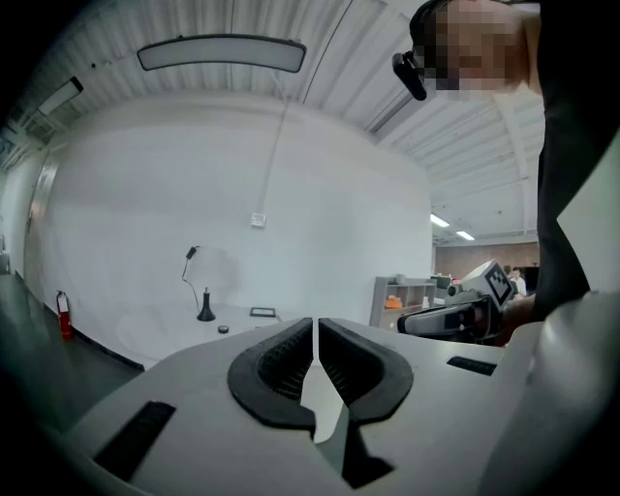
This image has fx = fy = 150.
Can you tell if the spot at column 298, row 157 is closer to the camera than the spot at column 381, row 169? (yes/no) yes
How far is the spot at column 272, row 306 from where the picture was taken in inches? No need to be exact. 39 in
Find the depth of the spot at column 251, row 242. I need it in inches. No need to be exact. 38 in
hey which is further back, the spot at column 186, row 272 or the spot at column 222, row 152 the spot at column 222, row 152
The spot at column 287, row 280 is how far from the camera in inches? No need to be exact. 41 in
